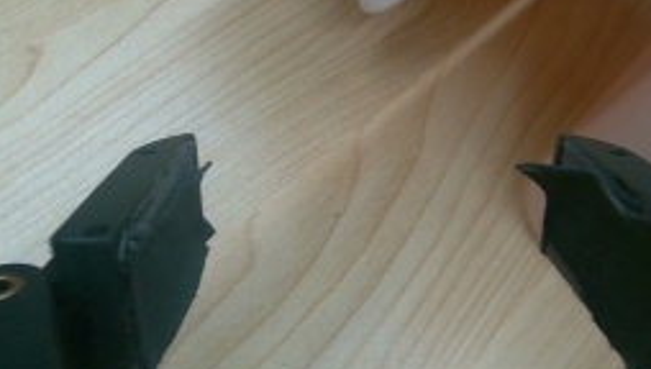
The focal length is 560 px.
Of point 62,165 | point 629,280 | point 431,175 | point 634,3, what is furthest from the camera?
point 634,3

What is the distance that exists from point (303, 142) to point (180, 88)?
4.8 cm

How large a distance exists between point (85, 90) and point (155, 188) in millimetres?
126

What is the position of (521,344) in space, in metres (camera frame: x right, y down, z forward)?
(0.067, 0.055, 0.188)

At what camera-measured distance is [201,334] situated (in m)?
0.168

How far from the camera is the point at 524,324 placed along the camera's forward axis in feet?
0.628

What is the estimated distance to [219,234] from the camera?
18.2 cm

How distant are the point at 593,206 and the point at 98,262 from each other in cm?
7.4

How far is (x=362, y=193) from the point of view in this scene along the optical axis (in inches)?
7.82

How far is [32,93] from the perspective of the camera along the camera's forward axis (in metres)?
0.187

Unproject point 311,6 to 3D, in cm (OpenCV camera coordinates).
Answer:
(-0.6, -7.3, 22.8)

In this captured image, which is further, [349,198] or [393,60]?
[393,60]

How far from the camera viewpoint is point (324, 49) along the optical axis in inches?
8.68

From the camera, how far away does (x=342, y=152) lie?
0.668 ft

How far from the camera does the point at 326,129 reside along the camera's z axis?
20.6cm

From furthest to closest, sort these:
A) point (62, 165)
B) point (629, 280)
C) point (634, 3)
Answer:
point (634, 3), point (62, 165), point (629, 280)

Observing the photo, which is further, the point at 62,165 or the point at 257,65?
the point at 257,65

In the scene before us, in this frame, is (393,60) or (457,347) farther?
(393,60)

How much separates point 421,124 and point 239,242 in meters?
0.085

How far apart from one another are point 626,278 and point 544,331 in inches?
4.76

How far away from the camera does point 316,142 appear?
0.203 metres

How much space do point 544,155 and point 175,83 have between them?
5.76 inches

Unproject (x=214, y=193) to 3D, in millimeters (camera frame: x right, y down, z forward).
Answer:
(-37, 3, 187)
